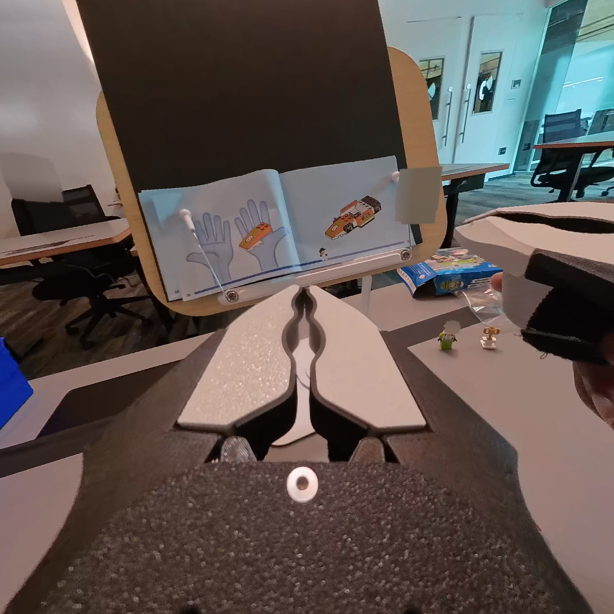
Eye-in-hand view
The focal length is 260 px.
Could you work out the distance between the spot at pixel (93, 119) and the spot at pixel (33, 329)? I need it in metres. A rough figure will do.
2.7 m
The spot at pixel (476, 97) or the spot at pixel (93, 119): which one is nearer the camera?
the spot at pixel (93, 119)
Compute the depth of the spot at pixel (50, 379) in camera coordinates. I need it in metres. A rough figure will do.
0.5 m
